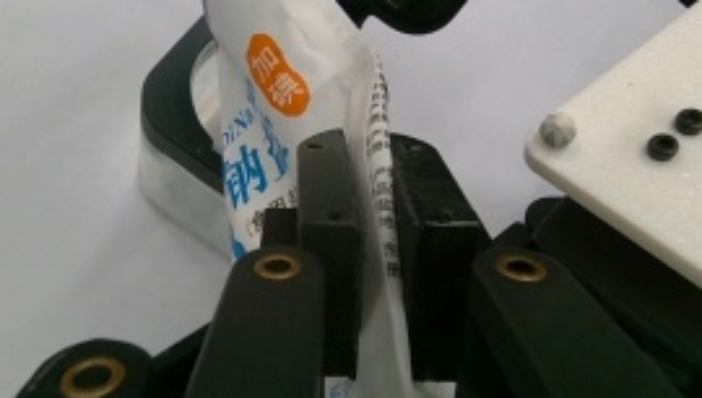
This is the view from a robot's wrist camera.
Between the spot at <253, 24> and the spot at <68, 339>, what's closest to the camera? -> That's the spot at <253, 24>.
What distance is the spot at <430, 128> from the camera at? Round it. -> 31 cm.
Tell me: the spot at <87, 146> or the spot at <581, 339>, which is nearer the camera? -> Should be the spot at <581, 339>.
